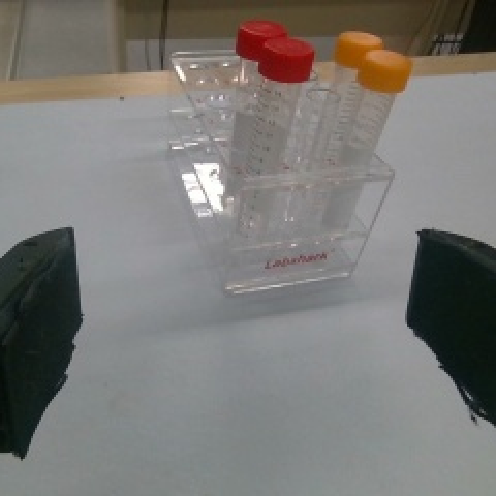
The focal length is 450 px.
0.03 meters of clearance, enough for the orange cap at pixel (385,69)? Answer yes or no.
Yes
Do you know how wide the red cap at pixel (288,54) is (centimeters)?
~2.0 centimeters
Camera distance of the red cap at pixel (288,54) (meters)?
~0.170 meters
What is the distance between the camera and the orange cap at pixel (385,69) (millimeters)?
~183 millimeters
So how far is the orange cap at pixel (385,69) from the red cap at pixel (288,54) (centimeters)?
~4.4 centimeters
